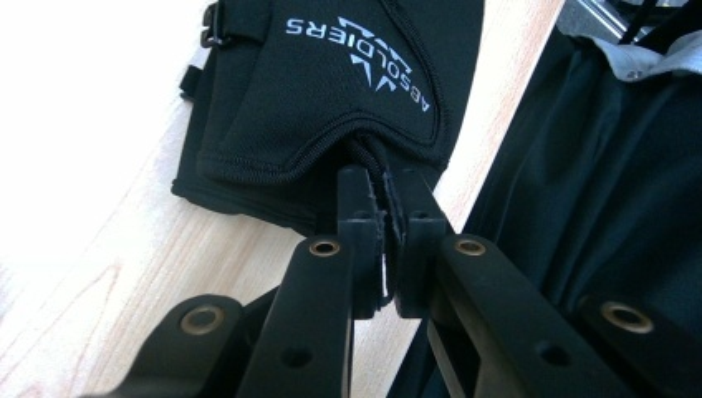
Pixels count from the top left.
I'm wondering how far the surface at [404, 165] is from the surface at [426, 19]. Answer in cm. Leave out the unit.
6
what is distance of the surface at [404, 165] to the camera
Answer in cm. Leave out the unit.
12
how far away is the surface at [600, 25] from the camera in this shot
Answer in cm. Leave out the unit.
106
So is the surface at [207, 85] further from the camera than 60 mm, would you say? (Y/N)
Y
